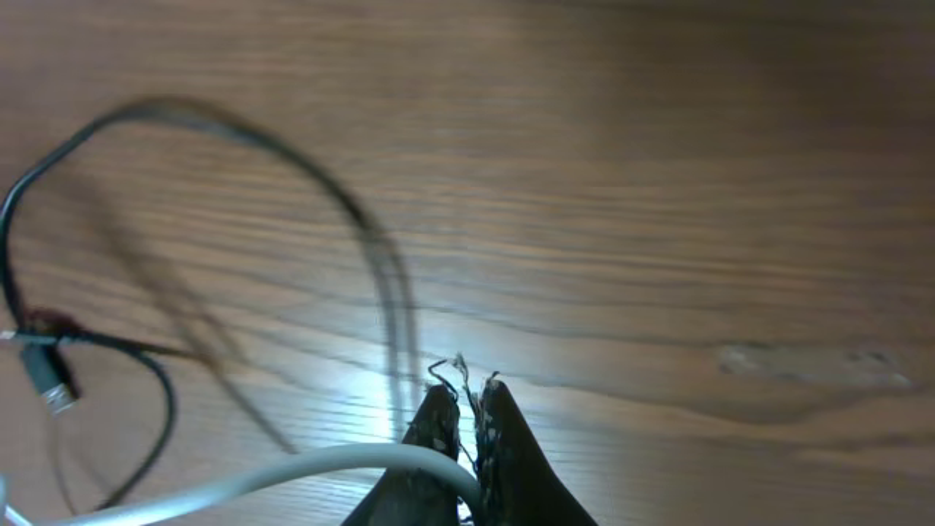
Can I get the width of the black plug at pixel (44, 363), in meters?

0.021

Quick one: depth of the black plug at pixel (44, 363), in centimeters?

26.5

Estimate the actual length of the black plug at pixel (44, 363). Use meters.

0.040

